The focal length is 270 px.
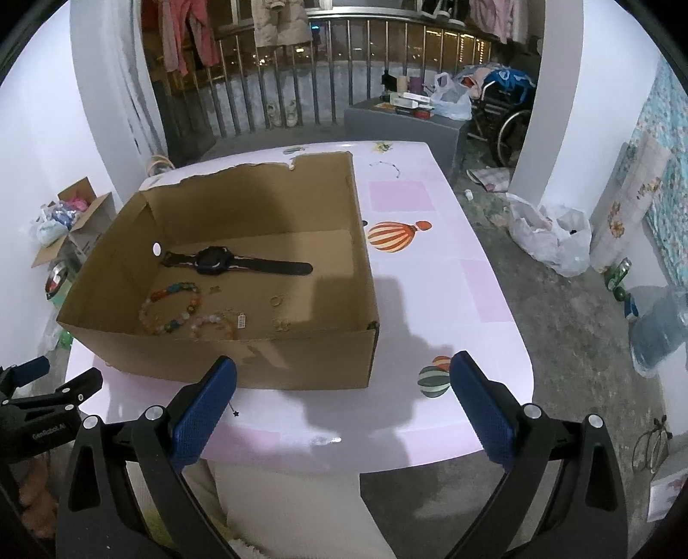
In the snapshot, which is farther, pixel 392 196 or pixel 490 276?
pixel 392 196

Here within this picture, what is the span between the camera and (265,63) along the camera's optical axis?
155.8 centimetres

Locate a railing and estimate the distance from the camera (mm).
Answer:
(301, 99), 1854 mm

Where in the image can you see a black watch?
(219, 260)

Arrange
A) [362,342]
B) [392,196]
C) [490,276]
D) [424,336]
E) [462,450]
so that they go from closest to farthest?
[362,342], [462,450], [424,336], [490,276], [392,196]

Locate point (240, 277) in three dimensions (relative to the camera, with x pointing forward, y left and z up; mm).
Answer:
(309, 124, 9)

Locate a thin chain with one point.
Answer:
(392, 165)

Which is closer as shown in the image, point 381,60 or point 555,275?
point 555,275

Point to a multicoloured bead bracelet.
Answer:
(172, 305)

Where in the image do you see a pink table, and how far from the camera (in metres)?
(430, 275), 0.302 metres

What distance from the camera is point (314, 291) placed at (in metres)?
0.290

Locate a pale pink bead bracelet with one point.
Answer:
(215,325)

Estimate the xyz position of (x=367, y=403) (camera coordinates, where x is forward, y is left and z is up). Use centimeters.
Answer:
(21.6, -2.4, -10.5)

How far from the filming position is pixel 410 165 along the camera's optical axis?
47.7 cm

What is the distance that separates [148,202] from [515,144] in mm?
1888

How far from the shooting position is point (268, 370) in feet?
0.593

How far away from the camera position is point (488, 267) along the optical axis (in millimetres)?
306

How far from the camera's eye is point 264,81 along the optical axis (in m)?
1.687

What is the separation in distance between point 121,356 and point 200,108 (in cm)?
256.3

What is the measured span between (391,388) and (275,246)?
0.743 ft

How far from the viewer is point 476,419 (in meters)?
0.075

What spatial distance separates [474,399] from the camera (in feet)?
0.260

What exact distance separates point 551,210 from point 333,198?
1.244 metres
